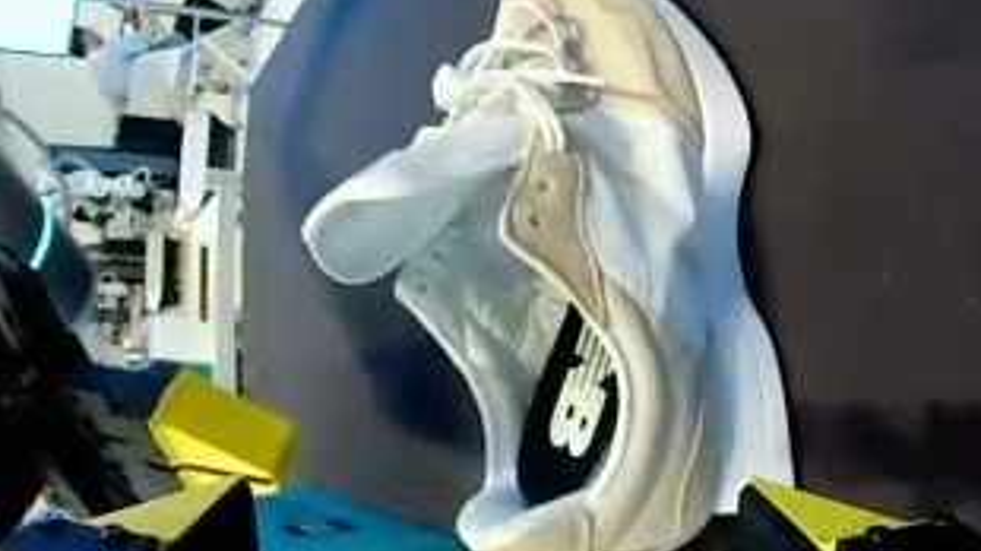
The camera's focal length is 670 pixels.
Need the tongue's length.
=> 3.4 inches
